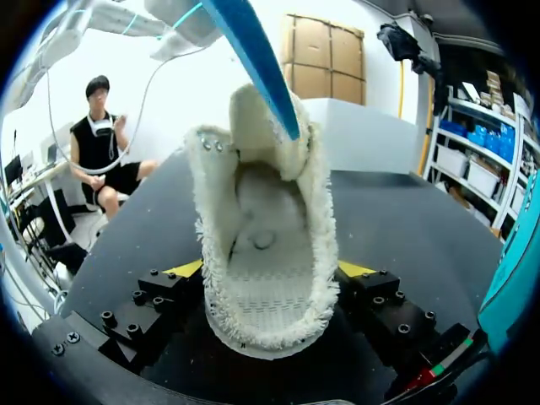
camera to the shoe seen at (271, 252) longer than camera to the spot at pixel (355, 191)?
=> No
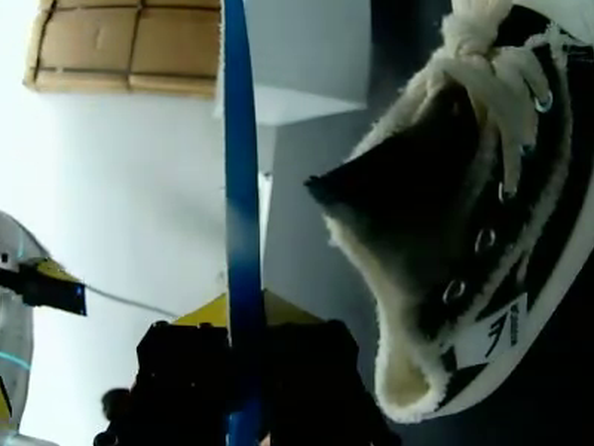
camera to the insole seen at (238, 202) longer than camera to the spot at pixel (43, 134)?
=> No
